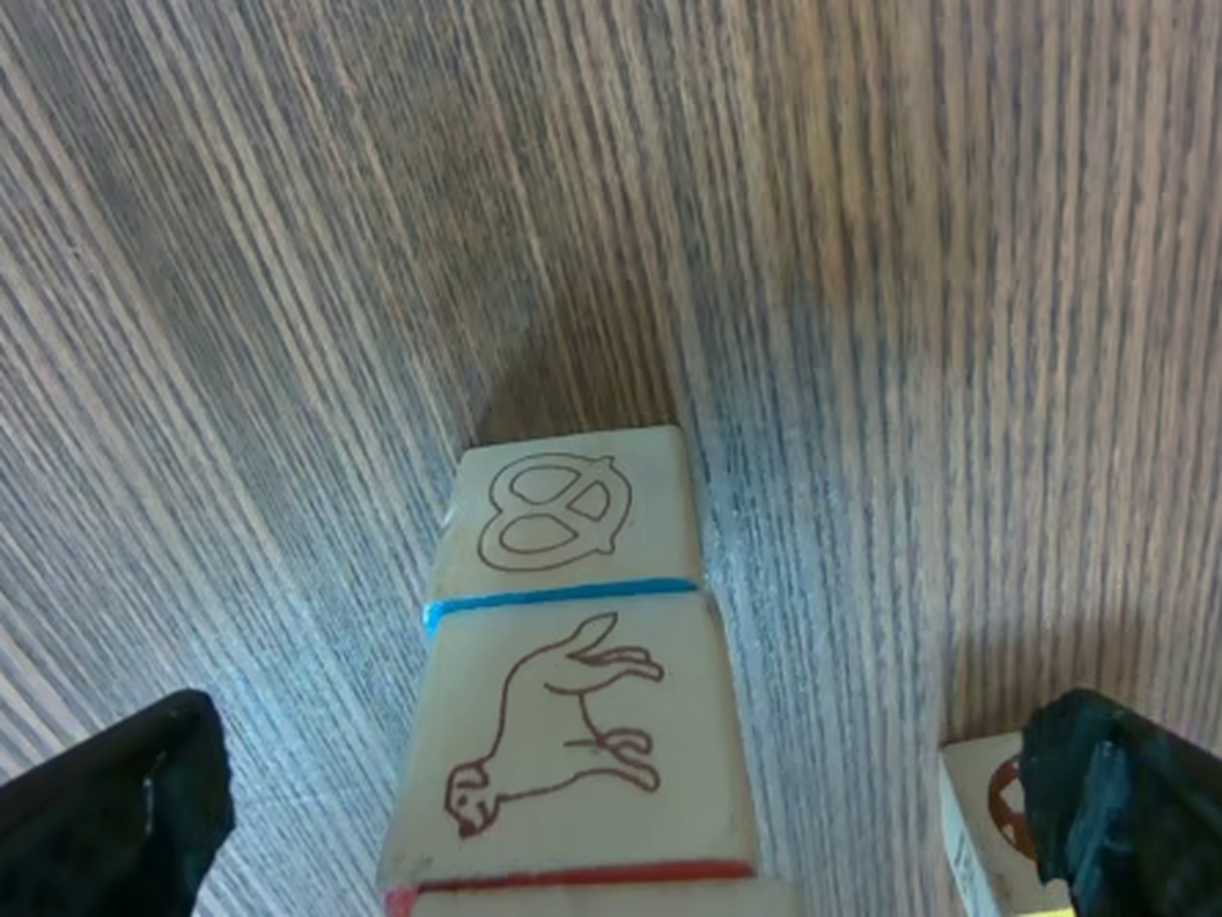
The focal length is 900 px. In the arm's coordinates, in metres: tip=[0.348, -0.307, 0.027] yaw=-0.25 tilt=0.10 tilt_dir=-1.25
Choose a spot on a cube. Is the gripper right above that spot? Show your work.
Cube: at (569, 520)
Going straight down, the gripper lands at: (623, 529)
Gap right in the picture ≈ -0.006 m
Gap up in the picture ≈ 0.017 m
Picture right, in the arm's axes = (cos(yaw), sin(yaw)) = (cos(-0.25), sin(-0.25)) = (0.969, -0.247)
Picture up, in the arm's axes = (-sin(yaw), cos(yaw)) = (0.247, 0.969)
Move = gap right × picture right + gap up × picture up = -0.006 × (0.969, -0.247) + 0.017 × (0.247, 0.969) = (-0.002, 0.018) m
Target = tip + move = (0.348, -0.307) + (-0.002, 0.018) = (0.346, -0.289) m
Length of the move = √((-0.002)² + 0.018²) = 0.018 m
Lined up (within 0.02 m)? 0.018 < 0.02, so yes
